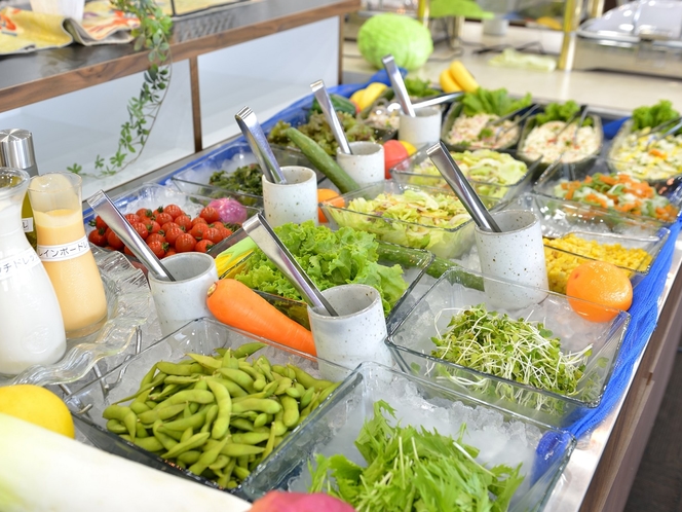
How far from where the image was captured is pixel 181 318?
110 cm

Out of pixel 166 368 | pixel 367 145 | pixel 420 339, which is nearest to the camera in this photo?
pixel 166 368

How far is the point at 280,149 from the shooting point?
188cm

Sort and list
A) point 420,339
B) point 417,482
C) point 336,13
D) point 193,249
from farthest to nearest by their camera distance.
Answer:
point 336,13
point 193,249
point 420,339
point 417,482

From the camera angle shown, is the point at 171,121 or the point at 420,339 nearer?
the point at 420,339

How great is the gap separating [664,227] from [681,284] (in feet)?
1.11

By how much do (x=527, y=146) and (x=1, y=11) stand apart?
4.96ft

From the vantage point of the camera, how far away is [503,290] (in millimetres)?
1217

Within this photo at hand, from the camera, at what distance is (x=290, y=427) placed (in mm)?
876

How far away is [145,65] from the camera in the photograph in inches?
63.8

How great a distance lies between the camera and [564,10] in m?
3.04

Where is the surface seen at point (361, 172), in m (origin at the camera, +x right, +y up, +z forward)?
(0.05, 0.20, 1.69)

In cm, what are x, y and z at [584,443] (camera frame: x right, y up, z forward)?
(33, -25, 96)

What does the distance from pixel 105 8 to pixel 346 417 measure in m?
1.45

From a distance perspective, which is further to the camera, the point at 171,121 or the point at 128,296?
the point at 171,121

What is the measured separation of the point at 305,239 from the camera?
131cm

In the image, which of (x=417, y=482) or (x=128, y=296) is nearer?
(x=417, y=482)

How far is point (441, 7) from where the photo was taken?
10.4 feet

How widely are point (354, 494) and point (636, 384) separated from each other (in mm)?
621

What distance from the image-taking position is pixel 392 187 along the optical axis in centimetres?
167

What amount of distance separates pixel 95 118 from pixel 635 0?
2320 millimetres

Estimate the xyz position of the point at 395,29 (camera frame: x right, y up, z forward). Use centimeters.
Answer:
(22, 90, 279)

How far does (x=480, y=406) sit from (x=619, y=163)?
1.19 meters
